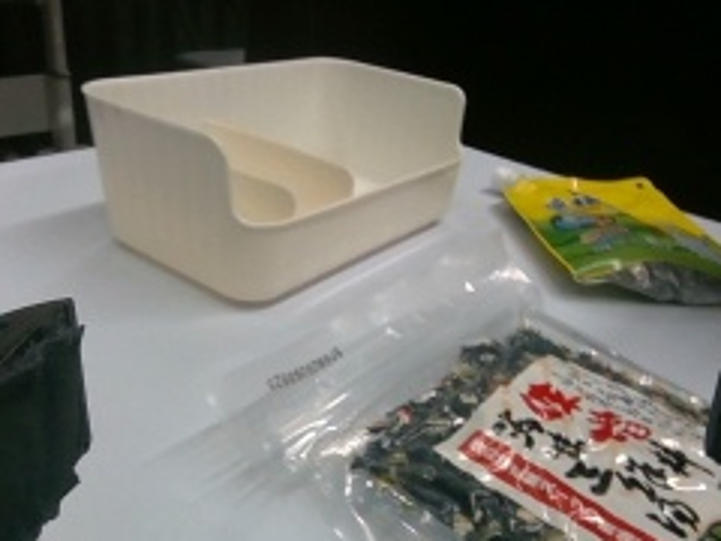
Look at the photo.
farther from camera: the seaweed packet at <584, 500> or the yellow-green pouch at <623, 232>?
A. the seaweed packet B. the yellow-green pouch
B.
Depth of the surface at <181, 247> from the viewer?
A. 698 mm B. 350 mm C. 1391 mm D. 176 mm
B.
Distance of the surface at <358, 347> from the lens?
A. 135 mm B. 324 mm C. 210 mm
B.
Give me the depth of the surface at <175, 157>.
A. 123 mm B. 321 mm C. 199 mm
B.
Estimate how far from the lens the surface at <683, 145> is.
A. 214 mm B. 109 mm C. 815 mm D. 417 mm
C.
What is the distance between the camera and the surface at <217, 148>?
A. 508 mm B. 300 mm C. 177 mm
B.
